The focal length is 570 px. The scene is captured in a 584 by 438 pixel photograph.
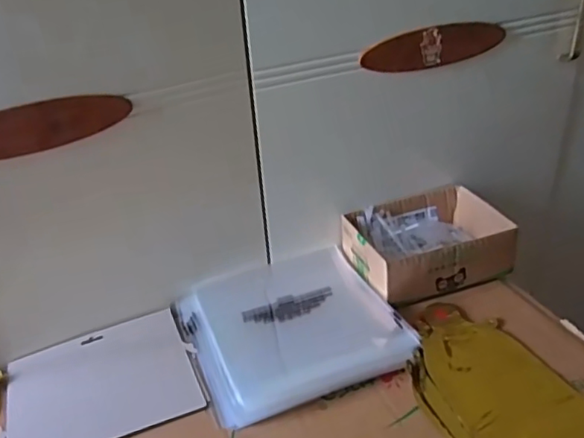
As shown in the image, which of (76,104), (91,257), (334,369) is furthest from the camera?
(91,257)

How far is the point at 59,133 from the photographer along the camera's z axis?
1.844ft

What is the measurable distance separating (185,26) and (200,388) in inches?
18.76

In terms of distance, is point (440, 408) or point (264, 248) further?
point (264, 248)

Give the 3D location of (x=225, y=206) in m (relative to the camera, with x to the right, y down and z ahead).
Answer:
(-0.088, -0.016, 0.744)

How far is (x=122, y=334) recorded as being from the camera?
691mm

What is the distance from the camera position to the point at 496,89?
844mm

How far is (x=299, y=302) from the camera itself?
69.7 centimetres

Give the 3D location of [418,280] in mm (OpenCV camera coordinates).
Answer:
(150, 73, 687)

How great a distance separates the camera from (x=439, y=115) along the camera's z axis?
90.0cm

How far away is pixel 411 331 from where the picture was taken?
638 millimetres

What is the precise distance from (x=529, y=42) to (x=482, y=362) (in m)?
0.444

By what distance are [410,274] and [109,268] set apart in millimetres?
366

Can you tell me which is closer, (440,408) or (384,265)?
(440,408)

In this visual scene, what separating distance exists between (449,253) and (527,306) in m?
0.113

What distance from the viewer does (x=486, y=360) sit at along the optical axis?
0.620m

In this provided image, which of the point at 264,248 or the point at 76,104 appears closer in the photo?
the point at 76,104

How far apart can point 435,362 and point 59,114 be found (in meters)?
0.471

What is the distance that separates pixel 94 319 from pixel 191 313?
12.0 cm

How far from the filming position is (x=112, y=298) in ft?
2.301

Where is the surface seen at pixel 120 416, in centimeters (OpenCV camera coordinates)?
(-17.9, 20.6, 59.0)

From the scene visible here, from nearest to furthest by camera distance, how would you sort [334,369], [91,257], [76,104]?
[76,104] < [334,369] < [91,257]

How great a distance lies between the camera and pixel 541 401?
0.573 m
